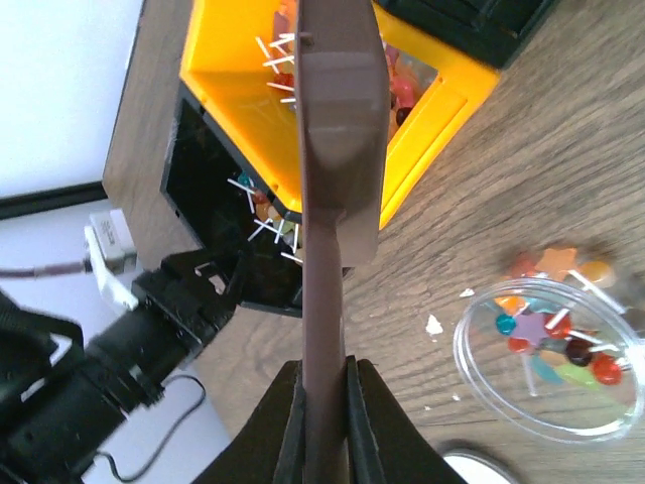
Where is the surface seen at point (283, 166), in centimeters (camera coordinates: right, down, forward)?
(-2.4, -4.9, 25.7)

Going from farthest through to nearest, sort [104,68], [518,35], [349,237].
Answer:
[104,68]
[518,35]
[349,237]

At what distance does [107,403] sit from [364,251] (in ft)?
0.699

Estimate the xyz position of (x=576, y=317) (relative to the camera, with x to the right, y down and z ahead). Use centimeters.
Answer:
(14.2, 4.2, 21.6)

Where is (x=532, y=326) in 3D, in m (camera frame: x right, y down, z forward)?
(0.126, 0.050, 0.232)

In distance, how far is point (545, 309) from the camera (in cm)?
22.5

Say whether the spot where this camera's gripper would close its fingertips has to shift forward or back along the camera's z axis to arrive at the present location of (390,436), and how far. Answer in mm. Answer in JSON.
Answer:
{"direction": "back", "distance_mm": 35}

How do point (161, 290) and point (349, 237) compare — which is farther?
point (161, 290)

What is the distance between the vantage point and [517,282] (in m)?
0.228

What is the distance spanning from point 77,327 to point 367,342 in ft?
0.740

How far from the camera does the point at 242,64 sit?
0.296 meters

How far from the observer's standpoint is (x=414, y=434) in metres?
0.060

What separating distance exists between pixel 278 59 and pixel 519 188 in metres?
0.194

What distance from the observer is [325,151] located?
10.0cm

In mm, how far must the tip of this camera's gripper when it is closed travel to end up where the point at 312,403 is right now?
20

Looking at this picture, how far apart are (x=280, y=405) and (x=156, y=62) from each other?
50.8 centimetres

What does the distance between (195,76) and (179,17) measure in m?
0.185

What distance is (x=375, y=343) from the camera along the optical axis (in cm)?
34.5

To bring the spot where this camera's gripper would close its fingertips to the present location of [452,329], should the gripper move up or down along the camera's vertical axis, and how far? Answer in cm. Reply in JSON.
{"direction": "down", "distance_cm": 2.9}

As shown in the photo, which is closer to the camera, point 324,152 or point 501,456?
point 324,152

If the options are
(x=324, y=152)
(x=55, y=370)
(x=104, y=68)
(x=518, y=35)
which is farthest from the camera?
(x=104, y=68)

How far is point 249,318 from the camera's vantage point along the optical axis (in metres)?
0.486

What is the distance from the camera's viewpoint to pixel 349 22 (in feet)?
0.339

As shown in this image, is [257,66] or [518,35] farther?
[257,66]

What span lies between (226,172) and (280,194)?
0.515 feet

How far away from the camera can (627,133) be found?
0.607 feet

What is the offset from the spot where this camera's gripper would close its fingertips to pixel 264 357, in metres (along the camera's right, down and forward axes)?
(-0.071, 0.109, 0.392)
